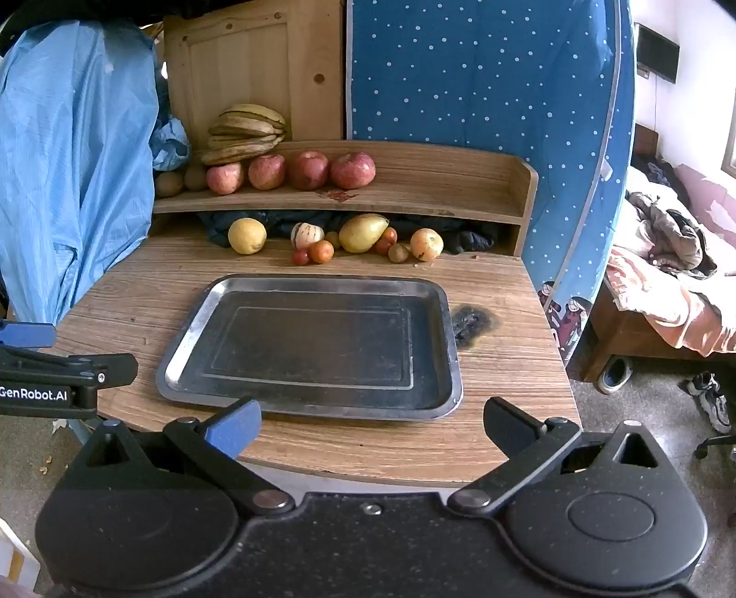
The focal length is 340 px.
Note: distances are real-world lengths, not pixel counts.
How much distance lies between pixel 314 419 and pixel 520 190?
1.353ft

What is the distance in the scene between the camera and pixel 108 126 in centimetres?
36.9

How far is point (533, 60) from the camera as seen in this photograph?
1.185 feet

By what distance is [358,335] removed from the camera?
34.5cm

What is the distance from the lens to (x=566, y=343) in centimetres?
62.9

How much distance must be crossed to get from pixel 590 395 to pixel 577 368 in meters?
0.130

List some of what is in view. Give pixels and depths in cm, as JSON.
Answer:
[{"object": "metal tray", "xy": [428, 331], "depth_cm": 34.5}, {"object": "orange-yellow fruit", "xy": [427, 244], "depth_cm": 43.5}, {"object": "striped squash", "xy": [304, 236], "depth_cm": 45.6}, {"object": "shelf", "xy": [437, 184], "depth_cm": 51.7}, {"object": "yellow lemon", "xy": [247, 236], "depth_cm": 46.6}, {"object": "yellow-green mango", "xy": [361, 232], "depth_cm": 44.8}]

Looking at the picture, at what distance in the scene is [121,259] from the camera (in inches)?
19.36

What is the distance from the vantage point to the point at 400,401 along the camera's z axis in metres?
0.280

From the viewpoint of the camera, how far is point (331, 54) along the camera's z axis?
42.2 cm

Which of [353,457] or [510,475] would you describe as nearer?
[510,475]

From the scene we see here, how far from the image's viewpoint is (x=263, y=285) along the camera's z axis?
1.343ft

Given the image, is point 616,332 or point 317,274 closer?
point 317,274

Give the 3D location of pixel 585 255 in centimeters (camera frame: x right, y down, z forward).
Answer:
(36.5, -10.2, 50.0)

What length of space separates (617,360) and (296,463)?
1.408m

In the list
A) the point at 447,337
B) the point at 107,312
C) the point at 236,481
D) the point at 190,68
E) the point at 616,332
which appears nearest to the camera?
the point at 236,481

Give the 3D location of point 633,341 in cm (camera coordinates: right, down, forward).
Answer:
(95.4, 9.3, 99.1)

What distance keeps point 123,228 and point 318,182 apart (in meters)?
0.355
